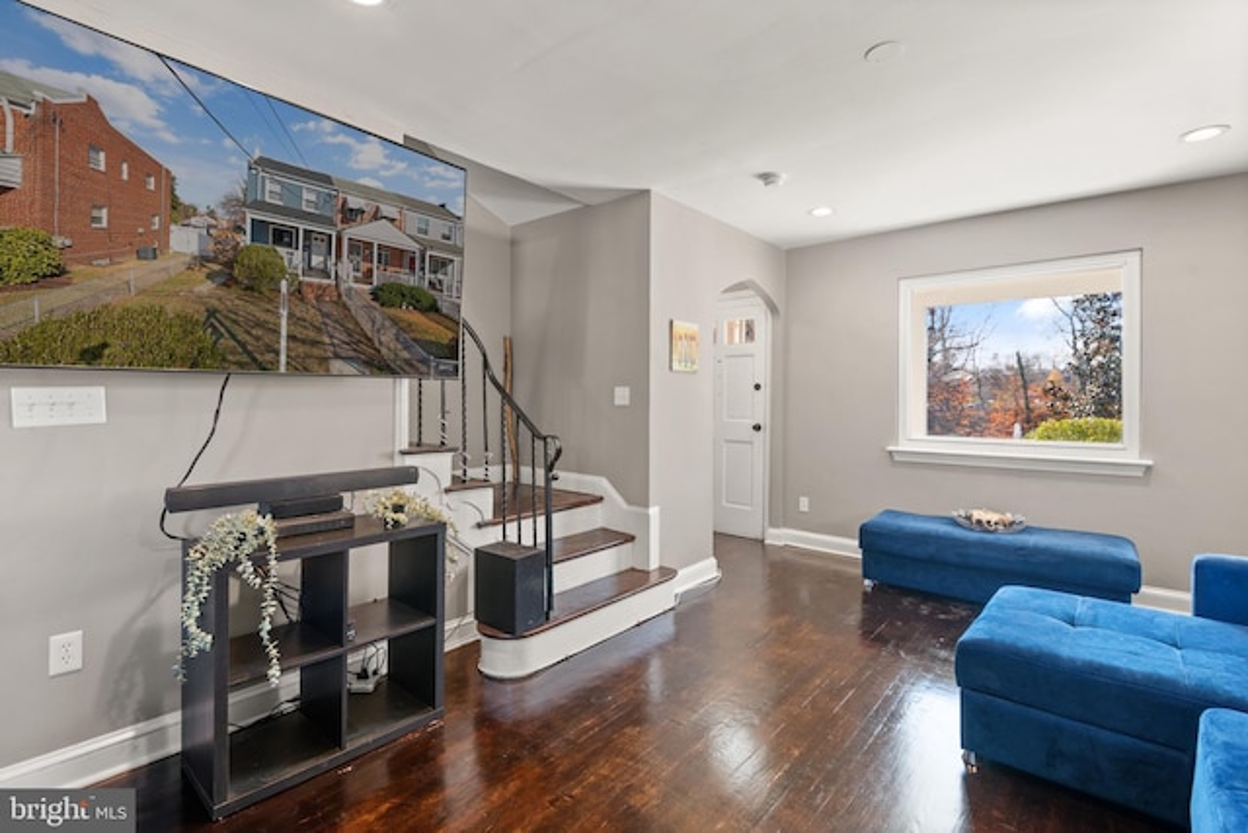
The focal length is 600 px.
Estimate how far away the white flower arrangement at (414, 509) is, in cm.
235.2
